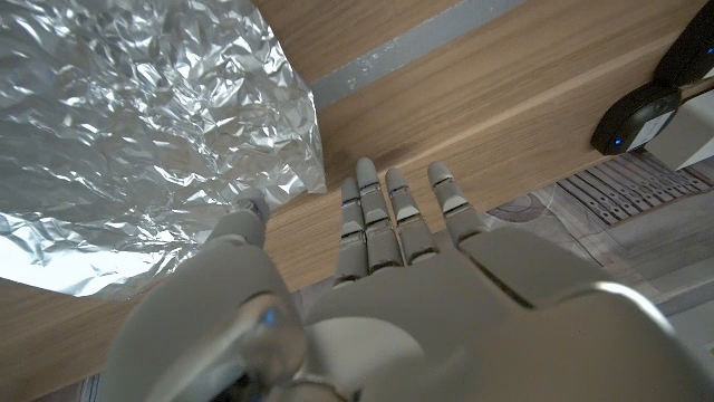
Work out how far the surface at column 187, row 22 is from the surface at column 522, row 70. I need it in millimeters. Answer in a sentence. Answer: The direct distance between the surface at column 187, row 22 and the surface at column 522, row 70 works out to 230 mm.
Give the depth of the surface at column 279, row 49 relative to the camera. I need it in millimeters. Answer in a sentence. Answer: The distance from the camera to the surface at column 279, row 49 is 132 mm.
Is the surface at column 78, row 173 set back farther from the camera than the surface at column 522, row 70? (yes/no) Answer: No
